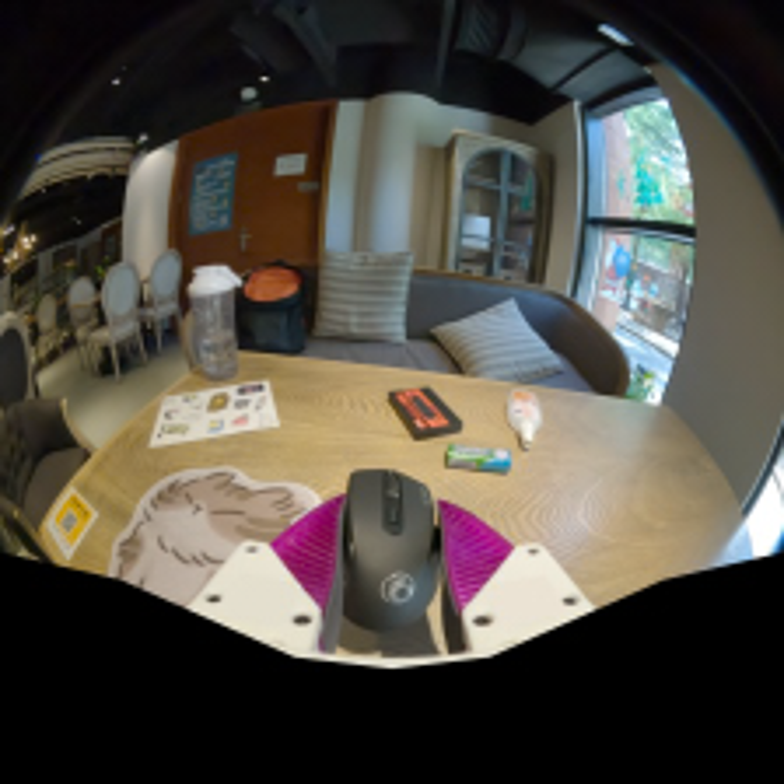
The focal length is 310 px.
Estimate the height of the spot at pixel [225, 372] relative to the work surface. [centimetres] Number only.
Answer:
1.8
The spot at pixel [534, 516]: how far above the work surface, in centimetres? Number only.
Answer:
0.0
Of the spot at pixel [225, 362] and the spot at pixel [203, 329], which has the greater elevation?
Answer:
spot at pixel [203, 329]
